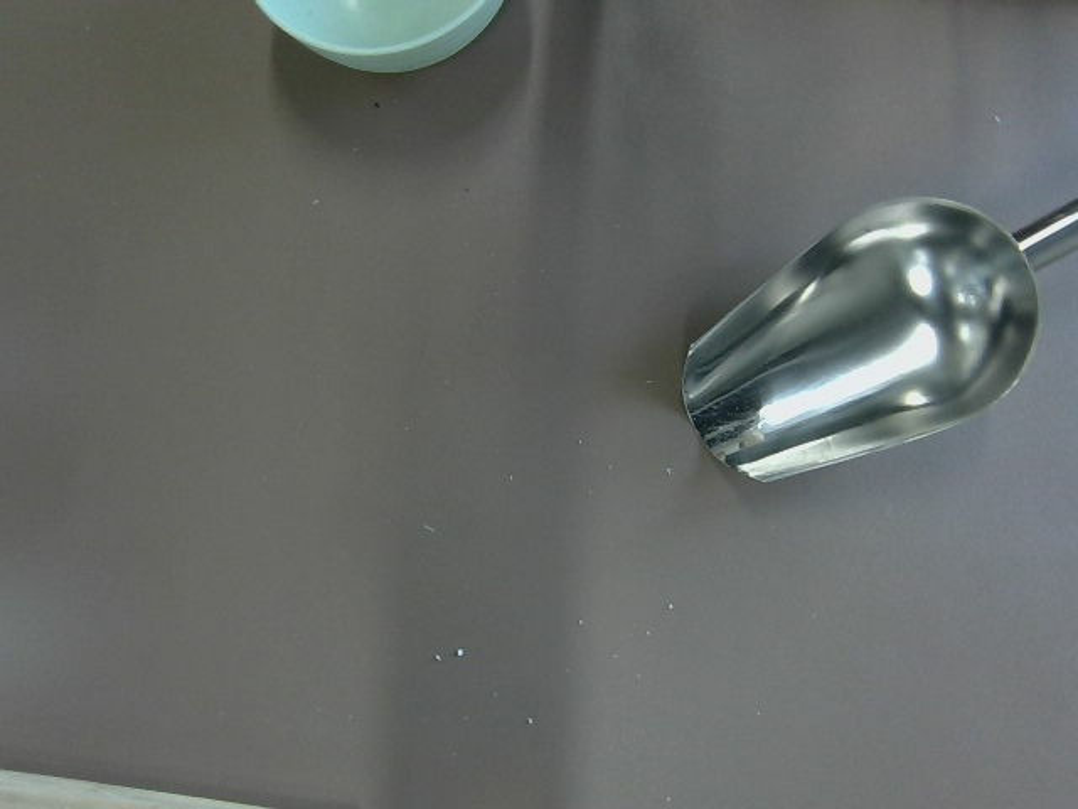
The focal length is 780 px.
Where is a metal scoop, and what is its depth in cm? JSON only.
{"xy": [861, 337], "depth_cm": 33.7}
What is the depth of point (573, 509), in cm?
36.9
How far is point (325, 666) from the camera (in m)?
0.375
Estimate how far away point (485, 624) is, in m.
0.369
